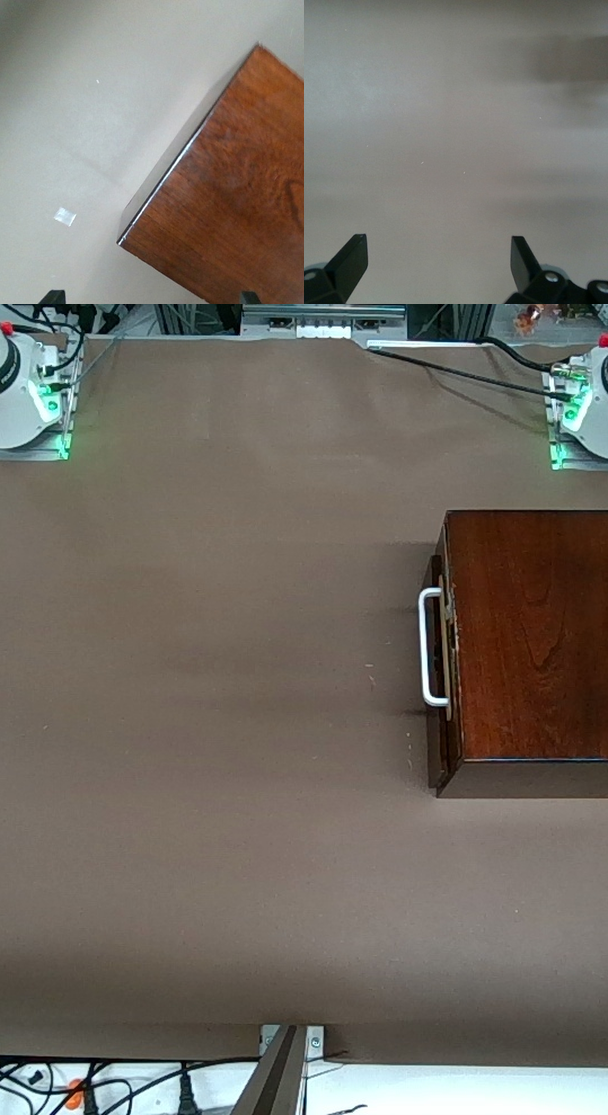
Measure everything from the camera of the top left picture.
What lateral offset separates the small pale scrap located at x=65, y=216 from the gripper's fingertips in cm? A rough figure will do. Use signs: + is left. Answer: 17
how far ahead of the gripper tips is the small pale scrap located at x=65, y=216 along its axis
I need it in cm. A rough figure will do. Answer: 33
